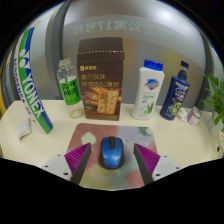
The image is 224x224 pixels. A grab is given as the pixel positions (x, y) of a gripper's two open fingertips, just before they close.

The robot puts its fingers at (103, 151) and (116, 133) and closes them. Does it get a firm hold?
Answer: No

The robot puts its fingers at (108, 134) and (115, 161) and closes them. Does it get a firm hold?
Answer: No

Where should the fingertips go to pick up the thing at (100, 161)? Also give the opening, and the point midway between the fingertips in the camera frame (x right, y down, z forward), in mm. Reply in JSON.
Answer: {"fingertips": [[94, 154], [127, 151]], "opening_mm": 83, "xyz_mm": [-3, 103, 202]}

